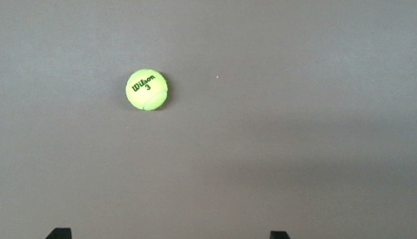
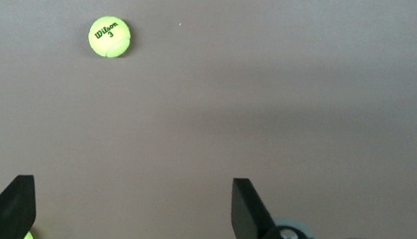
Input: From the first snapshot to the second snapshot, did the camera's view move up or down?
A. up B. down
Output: B. down
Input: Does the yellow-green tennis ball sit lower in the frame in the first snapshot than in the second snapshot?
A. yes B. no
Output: A. yes
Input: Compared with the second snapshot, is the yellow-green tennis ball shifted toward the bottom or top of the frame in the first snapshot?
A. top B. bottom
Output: B. bottom
